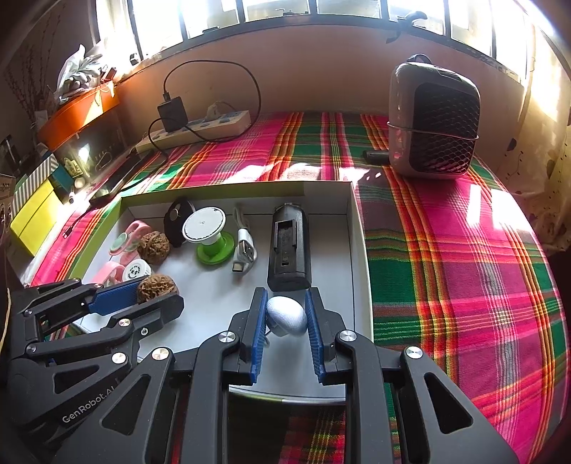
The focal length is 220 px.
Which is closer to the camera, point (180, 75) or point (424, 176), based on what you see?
point (424, 176)

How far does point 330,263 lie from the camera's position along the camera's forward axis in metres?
0.152

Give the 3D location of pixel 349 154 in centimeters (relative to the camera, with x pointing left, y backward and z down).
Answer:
(-8.4, -25.7, -10.8)

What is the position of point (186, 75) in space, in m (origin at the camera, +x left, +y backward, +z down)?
(0.216, -0.352, -0.364)

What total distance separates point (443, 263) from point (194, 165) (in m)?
0.310

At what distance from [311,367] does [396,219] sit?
0.458 feet

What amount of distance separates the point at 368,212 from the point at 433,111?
0.123m

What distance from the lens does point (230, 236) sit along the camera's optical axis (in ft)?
0.573

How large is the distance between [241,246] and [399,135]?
184 millimetres

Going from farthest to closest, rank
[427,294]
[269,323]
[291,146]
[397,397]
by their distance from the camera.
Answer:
[291,146] → [427,294] → [269,323] → [397,397]

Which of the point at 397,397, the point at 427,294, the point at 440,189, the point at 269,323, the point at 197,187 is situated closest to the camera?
the point at 397,397

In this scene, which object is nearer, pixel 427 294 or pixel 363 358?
pixel 363 358

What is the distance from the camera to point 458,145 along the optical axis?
161mm

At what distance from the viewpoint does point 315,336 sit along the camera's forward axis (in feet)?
0.264

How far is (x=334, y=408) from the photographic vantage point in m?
0.090

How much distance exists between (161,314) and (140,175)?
0.988 feet

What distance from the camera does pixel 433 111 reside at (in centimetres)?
14.5

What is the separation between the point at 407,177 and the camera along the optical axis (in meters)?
0.214

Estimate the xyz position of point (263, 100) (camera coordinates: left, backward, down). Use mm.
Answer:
(43, -389, -288)

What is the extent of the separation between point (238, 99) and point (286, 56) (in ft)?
0.455

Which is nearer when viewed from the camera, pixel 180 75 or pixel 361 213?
pixel 361 213

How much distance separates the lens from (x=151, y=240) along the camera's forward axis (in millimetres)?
157

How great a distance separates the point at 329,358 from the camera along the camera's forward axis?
2.75 inches
